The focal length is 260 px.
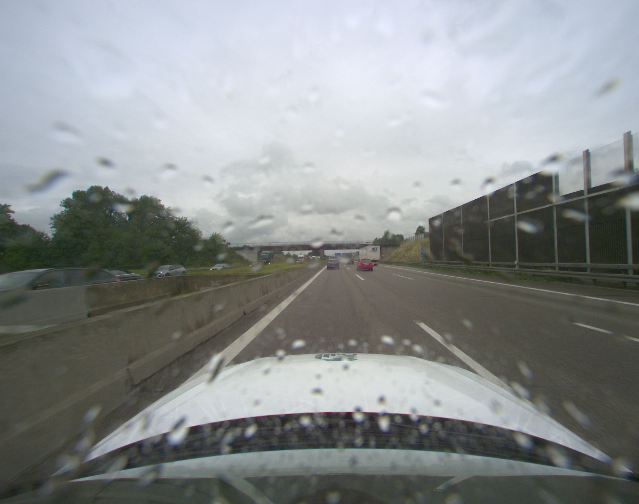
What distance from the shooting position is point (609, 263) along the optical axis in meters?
12.4

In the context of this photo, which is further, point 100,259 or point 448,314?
point 100,259

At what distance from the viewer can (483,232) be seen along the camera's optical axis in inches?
934

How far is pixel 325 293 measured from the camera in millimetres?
11699

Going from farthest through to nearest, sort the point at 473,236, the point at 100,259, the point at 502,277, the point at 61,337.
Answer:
1. the point at 100,259
2. the point at 473,236
3. the point at 502,277
4. the point at 61,337

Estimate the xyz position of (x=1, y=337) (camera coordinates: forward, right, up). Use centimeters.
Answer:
(239, -277, -74)

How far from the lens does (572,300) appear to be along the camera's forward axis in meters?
8.37

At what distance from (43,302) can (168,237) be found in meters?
79.0

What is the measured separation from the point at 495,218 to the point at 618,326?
61.9 feet

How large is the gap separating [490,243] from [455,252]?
6.77m

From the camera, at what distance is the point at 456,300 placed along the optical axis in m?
8.91

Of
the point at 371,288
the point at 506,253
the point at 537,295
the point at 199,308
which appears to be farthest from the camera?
the point at 506,253

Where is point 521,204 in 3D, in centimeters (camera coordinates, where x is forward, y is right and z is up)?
(1855, 1522, 355)

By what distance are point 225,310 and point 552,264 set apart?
18.3m

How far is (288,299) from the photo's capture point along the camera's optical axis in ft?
32.8

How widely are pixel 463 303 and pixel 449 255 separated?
25.6 m

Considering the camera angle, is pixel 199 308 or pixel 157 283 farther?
pixel 157 283

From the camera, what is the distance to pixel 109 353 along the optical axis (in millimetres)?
2859

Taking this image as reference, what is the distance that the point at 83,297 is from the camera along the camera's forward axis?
22.6 feet

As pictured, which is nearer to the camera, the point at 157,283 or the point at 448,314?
the point at 448,314

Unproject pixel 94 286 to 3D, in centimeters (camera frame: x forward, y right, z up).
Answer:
(726, -603, -93)

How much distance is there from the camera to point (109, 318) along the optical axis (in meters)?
2.95

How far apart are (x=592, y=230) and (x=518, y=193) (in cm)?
649
